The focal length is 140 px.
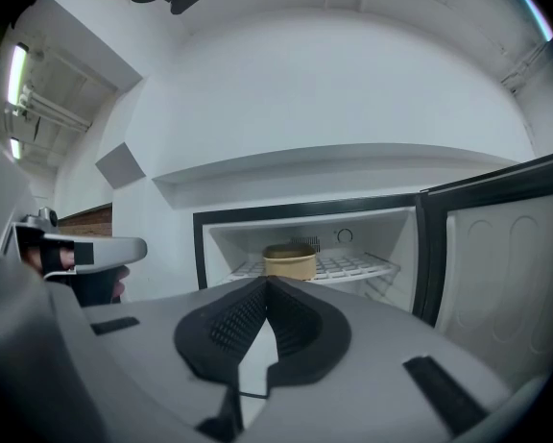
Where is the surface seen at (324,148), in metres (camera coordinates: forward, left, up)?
(0.507, -0.191, 0.280)

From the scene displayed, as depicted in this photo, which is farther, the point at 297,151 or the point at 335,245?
the point at 297,151

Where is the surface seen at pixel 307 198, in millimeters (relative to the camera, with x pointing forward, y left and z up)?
(651, -144, 105)

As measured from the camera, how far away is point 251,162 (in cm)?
59.3

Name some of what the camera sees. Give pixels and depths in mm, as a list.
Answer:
- round tan container (290,261): 260 mm

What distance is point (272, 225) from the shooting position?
24.0 cm

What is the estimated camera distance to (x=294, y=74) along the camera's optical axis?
0.487 m

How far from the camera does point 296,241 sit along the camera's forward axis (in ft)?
1.388

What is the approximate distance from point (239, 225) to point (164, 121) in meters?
0.860

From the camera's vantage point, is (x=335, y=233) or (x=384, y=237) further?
(x=335, y=233)

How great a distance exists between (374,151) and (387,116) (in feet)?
0.544

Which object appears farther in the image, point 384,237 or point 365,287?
point 365,287

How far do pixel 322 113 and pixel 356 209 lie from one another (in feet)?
1.612

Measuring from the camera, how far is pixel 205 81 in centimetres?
54.5

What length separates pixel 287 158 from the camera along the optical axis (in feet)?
1.894

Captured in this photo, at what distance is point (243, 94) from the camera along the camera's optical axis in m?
0.517

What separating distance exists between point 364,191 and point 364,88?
1.604 ft

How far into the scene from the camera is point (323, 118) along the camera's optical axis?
0.478m
